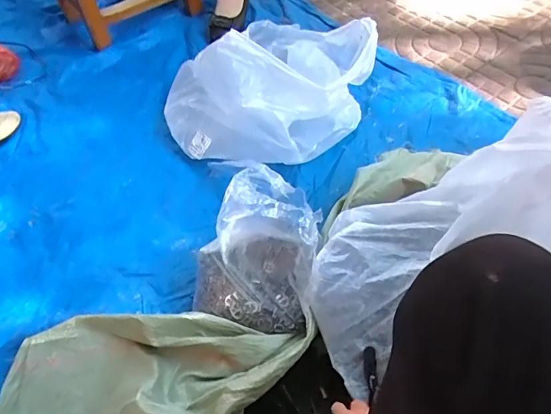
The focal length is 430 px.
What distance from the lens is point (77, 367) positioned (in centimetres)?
64.7

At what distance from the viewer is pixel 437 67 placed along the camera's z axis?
1.03 m

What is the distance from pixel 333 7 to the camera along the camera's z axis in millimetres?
1200

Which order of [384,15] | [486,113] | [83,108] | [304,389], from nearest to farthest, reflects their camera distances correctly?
[304,389]
[486,113]
[83,108]
[384,15]

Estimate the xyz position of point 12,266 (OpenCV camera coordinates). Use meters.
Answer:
(-0.479, 0.107, 0.784)

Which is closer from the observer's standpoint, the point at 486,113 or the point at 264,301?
the point at 264,301

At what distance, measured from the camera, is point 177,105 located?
89.2cm

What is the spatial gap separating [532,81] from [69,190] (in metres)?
1.02

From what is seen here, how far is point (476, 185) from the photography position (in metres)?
0.56

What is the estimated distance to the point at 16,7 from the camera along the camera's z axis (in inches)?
47.34

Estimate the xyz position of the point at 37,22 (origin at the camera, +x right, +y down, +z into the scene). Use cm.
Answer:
(-65.4, -50.6, 118.1)

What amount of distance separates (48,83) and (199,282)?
2.311 ft

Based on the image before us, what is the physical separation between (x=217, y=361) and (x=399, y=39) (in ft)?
2.91

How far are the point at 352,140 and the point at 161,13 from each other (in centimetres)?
64.8

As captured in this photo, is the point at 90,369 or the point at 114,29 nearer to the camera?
the point at 90,369

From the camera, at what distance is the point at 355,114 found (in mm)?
873

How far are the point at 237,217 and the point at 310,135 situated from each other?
28.0cm

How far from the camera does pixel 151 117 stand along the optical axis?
987 millimetres

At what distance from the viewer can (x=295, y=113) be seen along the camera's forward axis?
0.80 meters

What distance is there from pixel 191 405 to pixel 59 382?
0.22 m

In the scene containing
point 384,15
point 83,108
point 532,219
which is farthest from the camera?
point 384,15

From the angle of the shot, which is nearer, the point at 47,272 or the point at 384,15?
the point at 47,272

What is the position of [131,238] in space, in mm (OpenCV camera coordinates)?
(-272, 60, 810)
